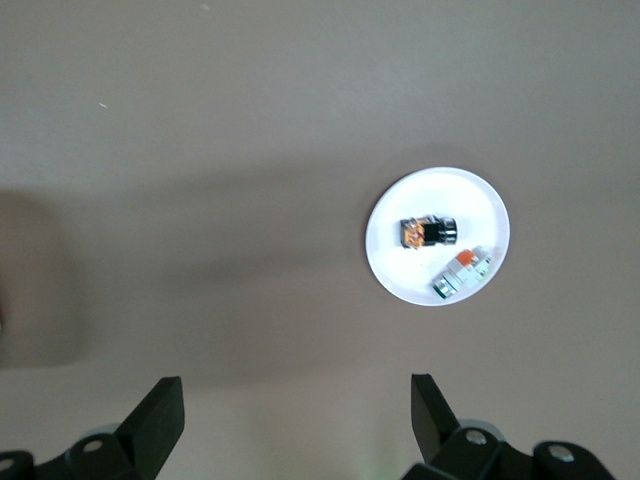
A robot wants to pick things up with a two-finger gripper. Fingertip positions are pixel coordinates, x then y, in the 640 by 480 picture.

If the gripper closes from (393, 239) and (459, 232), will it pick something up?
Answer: Yes

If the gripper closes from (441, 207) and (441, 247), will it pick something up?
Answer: Yes

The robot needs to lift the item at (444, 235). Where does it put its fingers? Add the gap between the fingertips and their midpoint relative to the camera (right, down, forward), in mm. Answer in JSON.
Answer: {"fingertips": [[424, 208], [427, 249]], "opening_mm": 57, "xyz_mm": [135, -16, 504]}

